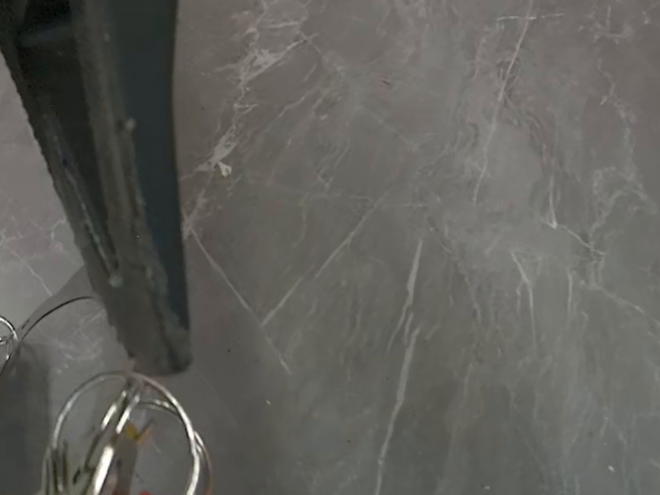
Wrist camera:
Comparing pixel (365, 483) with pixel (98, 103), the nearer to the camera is pixel (98, 103).
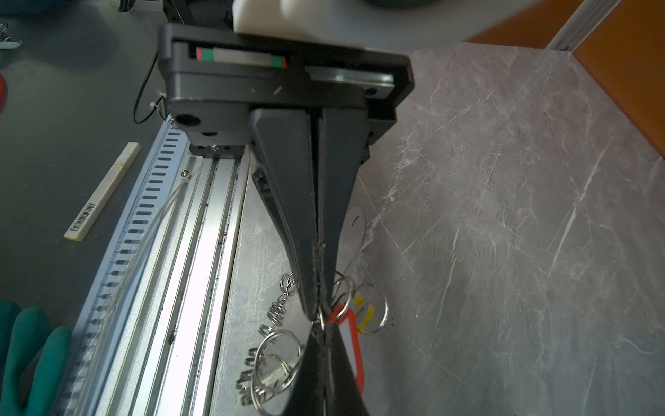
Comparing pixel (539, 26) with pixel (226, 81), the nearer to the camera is pixel (226, 81).
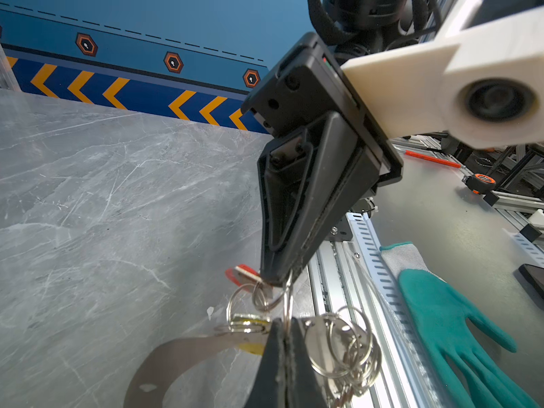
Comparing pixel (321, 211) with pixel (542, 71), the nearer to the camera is pixel (542, 71).
